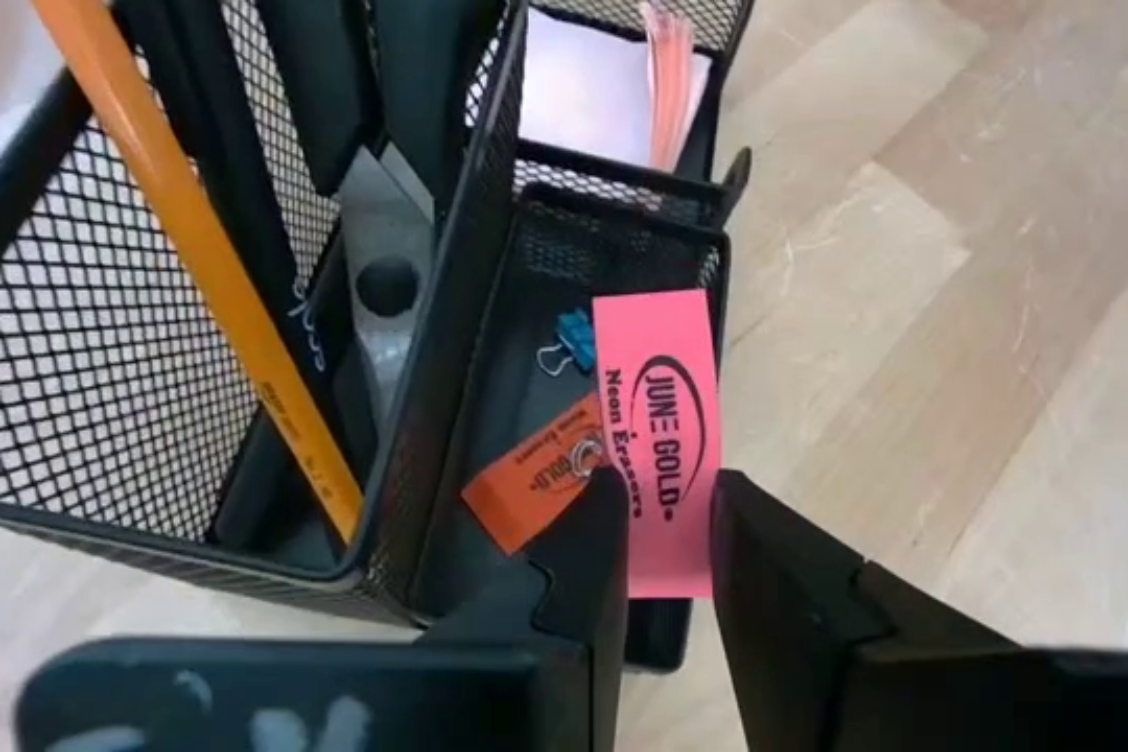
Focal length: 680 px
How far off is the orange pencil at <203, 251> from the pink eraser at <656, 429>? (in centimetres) 7.4 centimetres
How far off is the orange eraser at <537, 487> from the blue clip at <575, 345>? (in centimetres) 4.3 centimetres
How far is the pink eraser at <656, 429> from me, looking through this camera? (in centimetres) 11.2 centimetres
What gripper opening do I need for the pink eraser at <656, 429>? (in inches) 0.7 inches
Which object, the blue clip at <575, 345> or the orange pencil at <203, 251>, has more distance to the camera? the blue clip
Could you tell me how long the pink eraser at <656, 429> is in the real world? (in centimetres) 5.0 centimetres
